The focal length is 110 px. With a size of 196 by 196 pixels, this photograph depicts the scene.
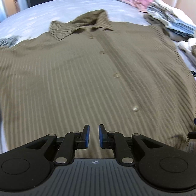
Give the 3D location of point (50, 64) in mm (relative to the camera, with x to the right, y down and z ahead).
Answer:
(-136, -98, 296)

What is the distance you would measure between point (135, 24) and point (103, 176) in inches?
25.66

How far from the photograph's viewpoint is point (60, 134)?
0.660 feet

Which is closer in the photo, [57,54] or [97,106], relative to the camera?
[97,106]

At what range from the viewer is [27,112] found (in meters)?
0.219

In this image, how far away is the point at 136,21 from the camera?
0.535 m

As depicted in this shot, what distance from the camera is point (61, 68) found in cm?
29.0

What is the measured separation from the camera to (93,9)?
0.624m

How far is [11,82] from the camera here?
0.237 meters

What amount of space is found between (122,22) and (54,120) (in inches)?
22.46

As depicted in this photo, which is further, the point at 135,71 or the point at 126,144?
the point at 135,71

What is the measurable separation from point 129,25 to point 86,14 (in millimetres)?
226

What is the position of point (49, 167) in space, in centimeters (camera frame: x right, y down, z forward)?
(-2.6, 3.8, 5.0)

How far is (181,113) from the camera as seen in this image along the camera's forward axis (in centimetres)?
24.0

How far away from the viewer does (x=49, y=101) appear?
9.32 inches

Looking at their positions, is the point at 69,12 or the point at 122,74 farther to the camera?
the point at 69,12

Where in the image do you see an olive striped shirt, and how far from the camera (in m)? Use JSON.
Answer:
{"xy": [88, 78], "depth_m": 0.274}

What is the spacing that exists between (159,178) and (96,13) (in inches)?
22.39
